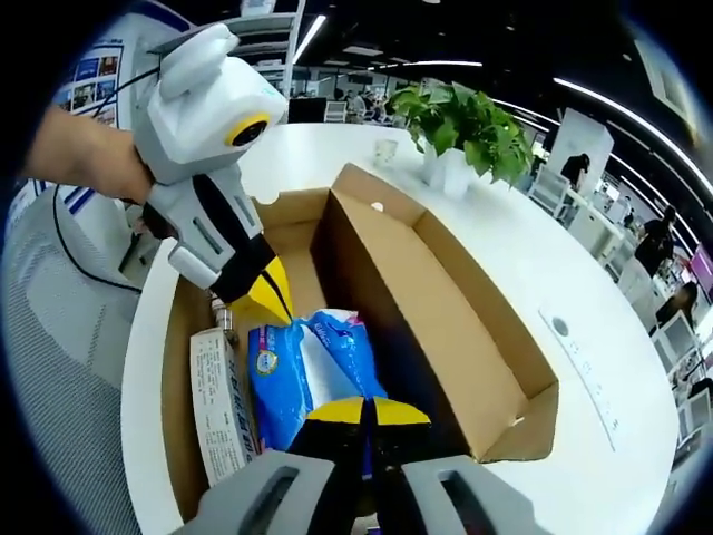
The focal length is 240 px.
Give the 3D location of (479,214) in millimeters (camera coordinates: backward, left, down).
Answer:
(-511, -276, -175)

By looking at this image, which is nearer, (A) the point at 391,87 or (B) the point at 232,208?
(B) the point at 232,208

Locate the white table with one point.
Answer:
(579, 256)

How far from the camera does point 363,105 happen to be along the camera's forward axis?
436.5cm

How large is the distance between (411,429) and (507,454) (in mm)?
64

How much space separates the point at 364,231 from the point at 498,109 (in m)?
0.494

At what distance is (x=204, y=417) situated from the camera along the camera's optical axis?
0.099 metres

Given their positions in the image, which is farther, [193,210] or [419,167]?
[419,167]

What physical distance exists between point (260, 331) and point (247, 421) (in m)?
0.071

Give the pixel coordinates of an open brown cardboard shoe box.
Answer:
[446,301]

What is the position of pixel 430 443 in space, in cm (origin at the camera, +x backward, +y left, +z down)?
(-6.5, -2.2, 5.3)

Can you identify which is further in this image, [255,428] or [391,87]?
[391,87]

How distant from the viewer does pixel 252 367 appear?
0.460 feet

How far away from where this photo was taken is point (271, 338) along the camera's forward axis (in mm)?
154

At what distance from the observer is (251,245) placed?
0.474ft

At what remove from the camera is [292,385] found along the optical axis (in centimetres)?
12.9

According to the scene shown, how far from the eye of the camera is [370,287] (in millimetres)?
184

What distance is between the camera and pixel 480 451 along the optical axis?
9.2 centimetres

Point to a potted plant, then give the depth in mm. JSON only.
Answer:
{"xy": [462, 123], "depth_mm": 394}

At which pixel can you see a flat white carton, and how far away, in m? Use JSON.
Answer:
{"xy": [217, 407], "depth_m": 0.107}

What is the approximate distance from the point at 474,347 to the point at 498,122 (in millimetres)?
508
